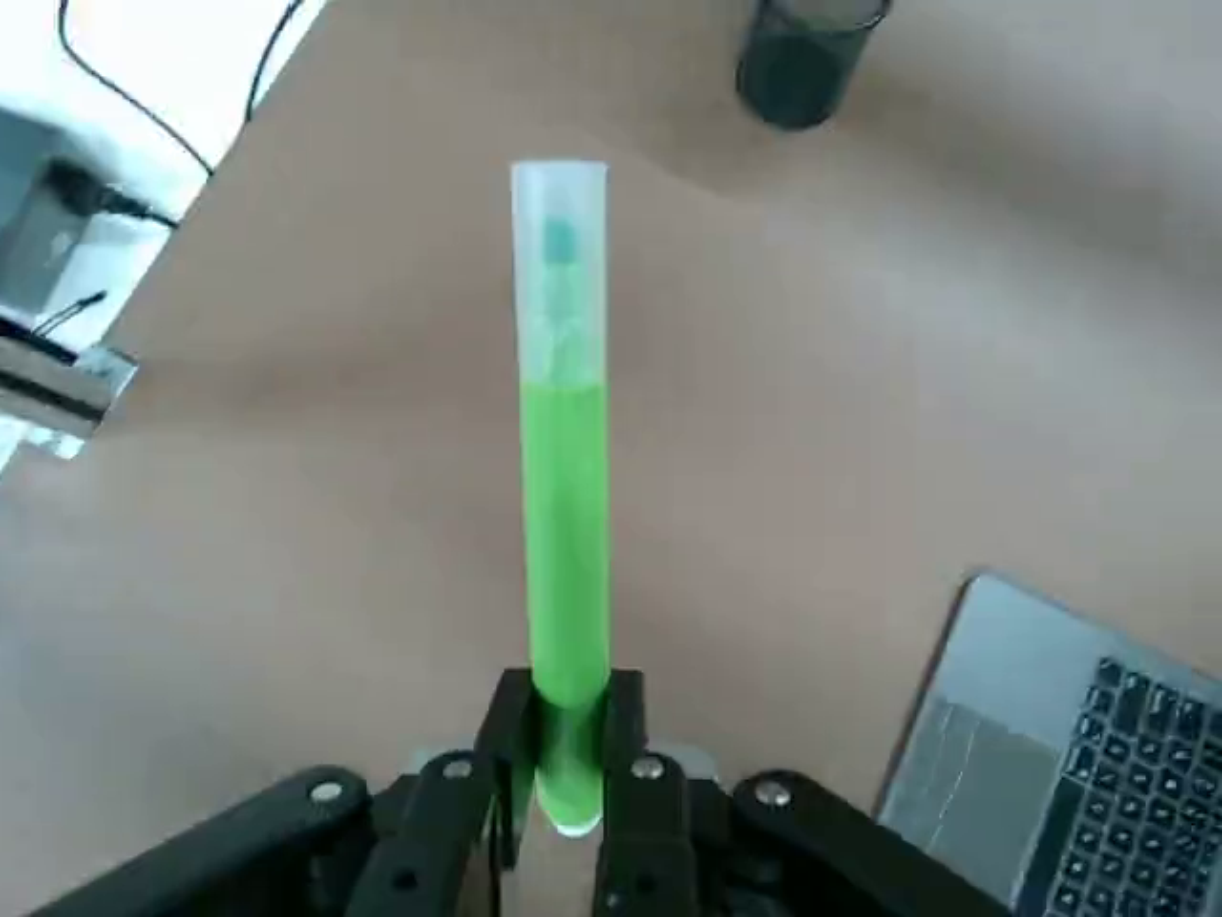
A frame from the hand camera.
please estimate depth for the green pen at <564, 488>
Give it in cm. No need to be exact. Answer: Around 12 cm.
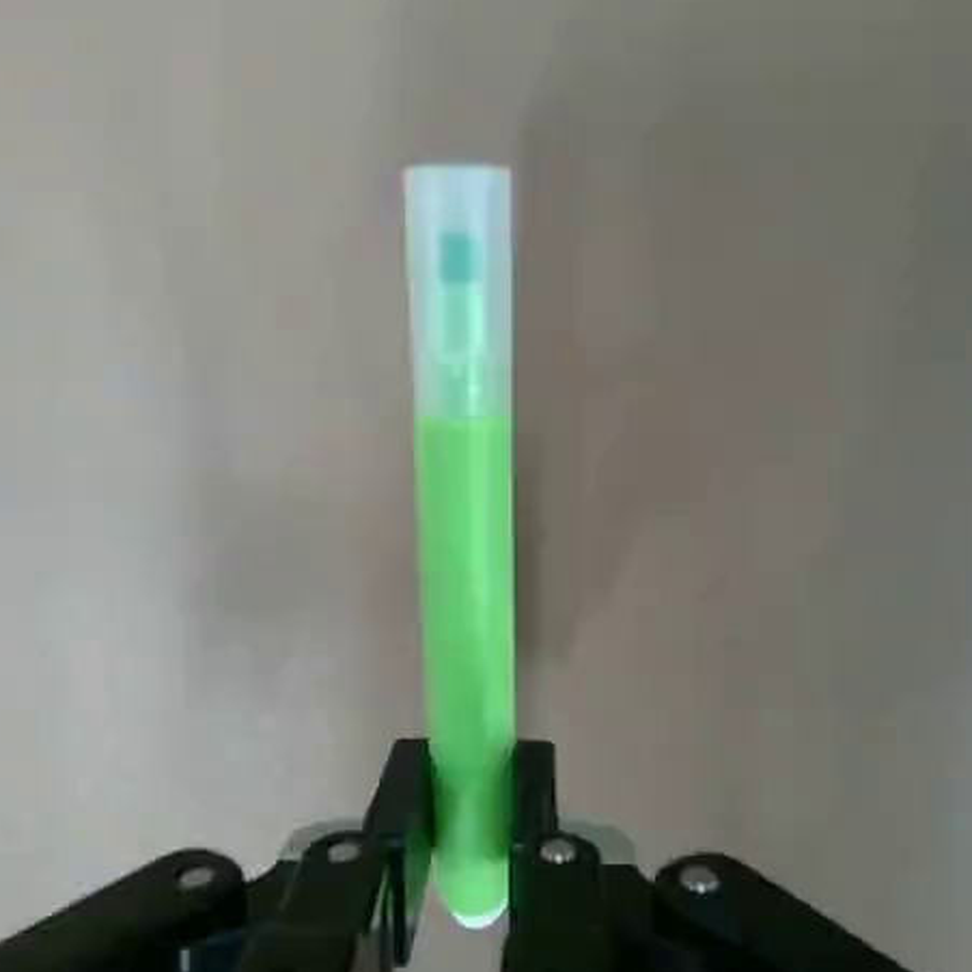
please estimate depth for the bright green pen at <462, 546>
Give it in cm. No need to be exact. Answer: Around 13 cm.
